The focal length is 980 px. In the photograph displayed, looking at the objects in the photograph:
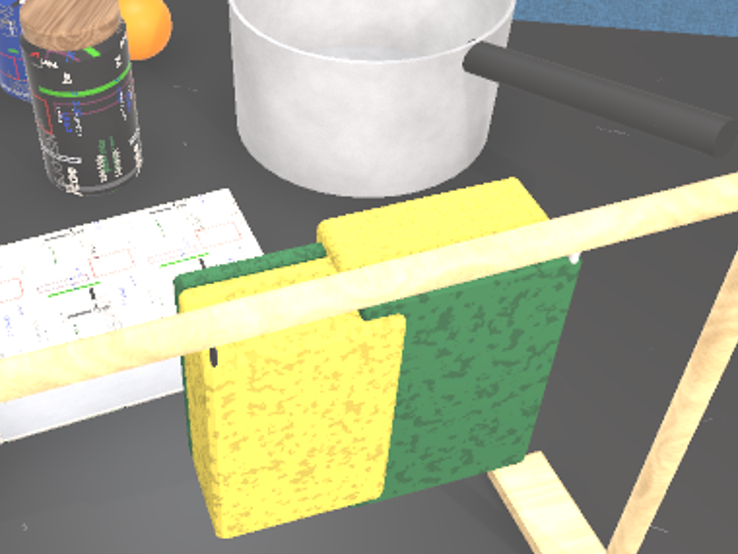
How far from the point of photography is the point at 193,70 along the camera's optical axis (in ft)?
2.650

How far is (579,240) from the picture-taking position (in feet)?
0.952

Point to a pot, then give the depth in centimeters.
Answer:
(412, 102), 65.2 centimeters

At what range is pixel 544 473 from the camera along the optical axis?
21.53 inches

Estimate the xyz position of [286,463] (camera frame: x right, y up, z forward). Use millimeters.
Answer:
(-27, -59, 317)

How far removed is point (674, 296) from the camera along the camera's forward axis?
0.660 meters

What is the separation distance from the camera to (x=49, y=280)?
58.3 centimetres

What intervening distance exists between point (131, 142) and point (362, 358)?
0.435m

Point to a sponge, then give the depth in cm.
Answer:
(288,401), 29.4 cm

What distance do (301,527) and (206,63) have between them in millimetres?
438

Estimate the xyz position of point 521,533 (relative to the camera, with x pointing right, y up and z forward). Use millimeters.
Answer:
(75, -130, 535)

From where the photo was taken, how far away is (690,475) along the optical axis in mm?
568

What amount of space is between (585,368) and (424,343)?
329 millimetres

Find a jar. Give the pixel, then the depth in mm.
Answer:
(82, 86), 617 mm

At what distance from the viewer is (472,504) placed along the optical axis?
0.544m

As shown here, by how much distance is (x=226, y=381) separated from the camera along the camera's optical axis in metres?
0.277

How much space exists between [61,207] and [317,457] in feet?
1.403
